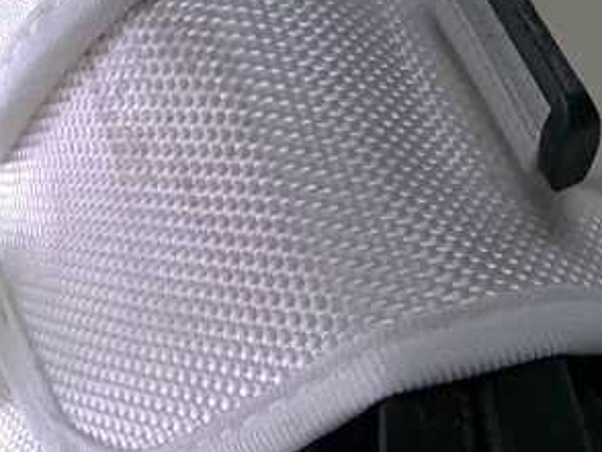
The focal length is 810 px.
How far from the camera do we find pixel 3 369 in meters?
0.100

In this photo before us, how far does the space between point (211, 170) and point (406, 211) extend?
2.0cm

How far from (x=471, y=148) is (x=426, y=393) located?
0.027 metres

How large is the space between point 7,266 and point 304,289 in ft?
0.139

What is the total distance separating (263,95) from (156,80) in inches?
0.48

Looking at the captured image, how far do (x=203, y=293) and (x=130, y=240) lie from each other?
10 mm

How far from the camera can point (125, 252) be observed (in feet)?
0.276

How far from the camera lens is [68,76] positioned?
0.092 m

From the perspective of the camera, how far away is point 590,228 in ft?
0.261

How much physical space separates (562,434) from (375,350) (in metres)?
0.017

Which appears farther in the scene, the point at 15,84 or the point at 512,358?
the point at 15,84

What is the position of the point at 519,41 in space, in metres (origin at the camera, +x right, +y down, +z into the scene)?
(0.022, -0.019, 0.080)

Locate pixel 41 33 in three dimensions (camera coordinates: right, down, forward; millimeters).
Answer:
(-28, -21, 91)

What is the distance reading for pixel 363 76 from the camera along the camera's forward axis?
83 millimetres

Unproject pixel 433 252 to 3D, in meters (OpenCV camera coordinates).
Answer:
(0.012, 0.002, 0.073)

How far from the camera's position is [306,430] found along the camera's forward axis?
70mm

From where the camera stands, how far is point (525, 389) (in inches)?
2.56

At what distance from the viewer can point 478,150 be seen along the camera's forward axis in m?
0.081

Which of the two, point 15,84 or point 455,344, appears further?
point 15,84

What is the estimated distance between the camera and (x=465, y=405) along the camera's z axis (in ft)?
0.214
